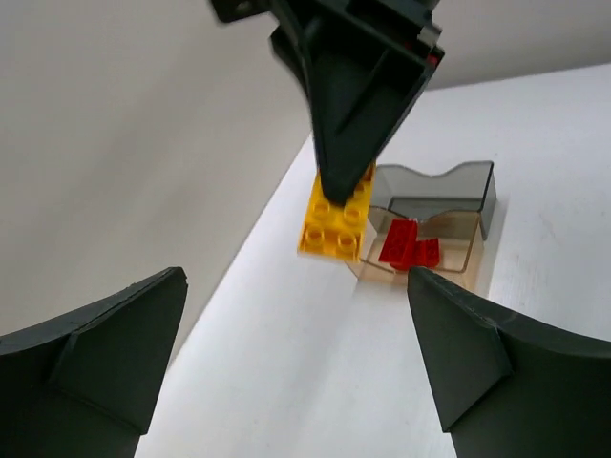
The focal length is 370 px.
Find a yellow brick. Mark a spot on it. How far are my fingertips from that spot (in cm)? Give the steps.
Where the fingertips would meet: at (293, 275), depth ≈ 14.9 cm
Yellow brick: at (334, 229), depth ≈ 19.2 cm
Forward = object depth - fingertip depth = 19.2 - 14.9 = 4.3 cm
Right of the fingertips ≈ 1.9 cm
Down from the fingertips ≈ -1.9 cm
Straight-line distance = sqrt(forward^2 + right^2 + down^2) = sqrt(4.3^2 + 1.9^2 + (-1.9)^2) = 5.1 cm
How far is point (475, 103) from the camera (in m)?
0.620
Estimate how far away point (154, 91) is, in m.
0.524
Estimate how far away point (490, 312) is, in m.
0.094
